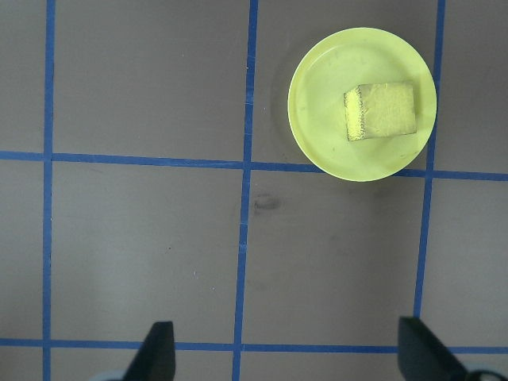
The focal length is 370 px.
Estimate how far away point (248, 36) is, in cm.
45.0
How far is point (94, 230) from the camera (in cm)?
46.0
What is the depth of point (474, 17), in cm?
46.3
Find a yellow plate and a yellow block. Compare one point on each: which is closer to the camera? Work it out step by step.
Yellow plate: pixel (317, 95), depth ≈ 45.9 cm
Yellow block: pixel (382, 110), depth ≈ 40.4 cm
Comparison: 40.4 < 45.9
Answer: yellow block
